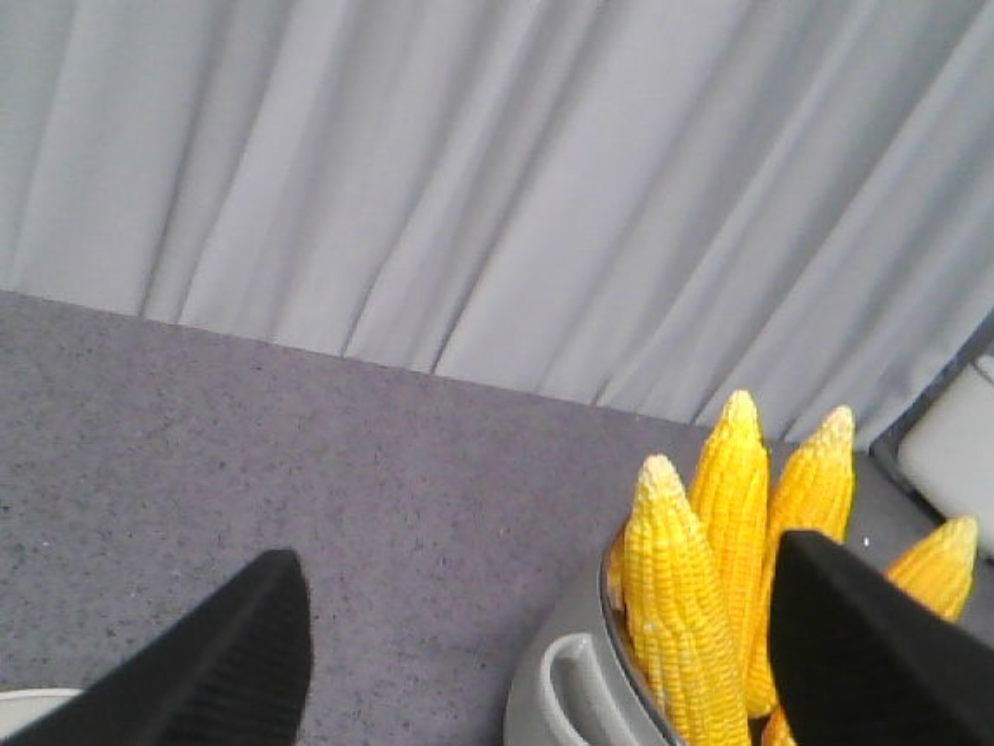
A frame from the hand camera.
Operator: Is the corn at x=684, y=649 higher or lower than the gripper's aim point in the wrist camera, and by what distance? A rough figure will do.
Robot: Down: 18 cm.
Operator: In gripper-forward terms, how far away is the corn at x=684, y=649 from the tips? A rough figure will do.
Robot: 20 cm.
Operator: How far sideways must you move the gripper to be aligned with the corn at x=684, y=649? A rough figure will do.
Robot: Right: 7 cm.
